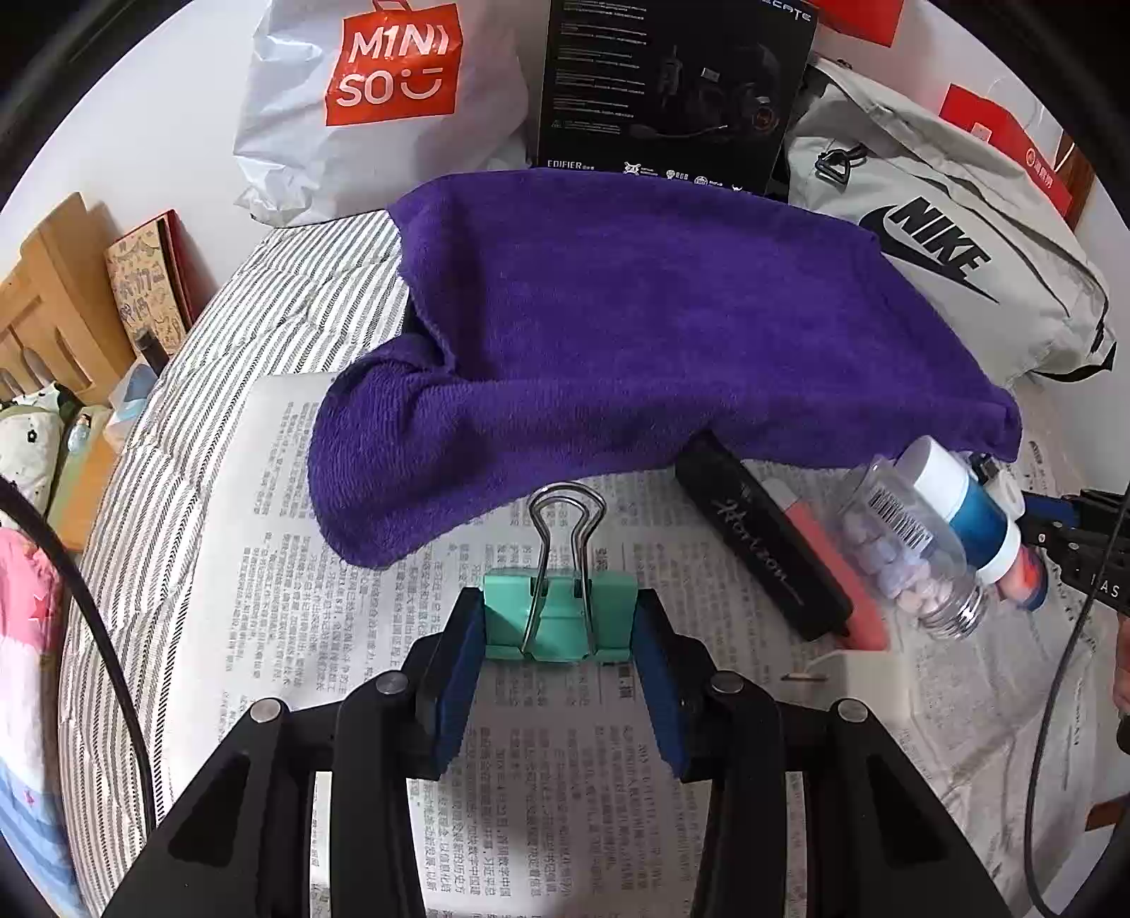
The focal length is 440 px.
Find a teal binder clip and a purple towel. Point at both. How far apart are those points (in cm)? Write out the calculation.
Teal binder clip: at (543, 616), depth ~ 11.0 cm
Purple towel: at (598, 320), depth ~ 19.2 cm
Difference in the image plane ~ 11.5 cm
Depth difference = 19.2 - 11.0 = 8.2 cm
Distance = sqrt(difference in the image plane**2 + depth difference**2) = sqrt(11.5**2 + 8.2**2) = 14.1 cm
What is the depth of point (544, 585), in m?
0.110
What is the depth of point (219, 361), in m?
0.179
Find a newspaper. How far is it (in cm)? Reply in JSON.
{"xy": [558, 811], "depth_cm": 9.5}
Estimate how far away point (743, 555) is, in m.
0.137
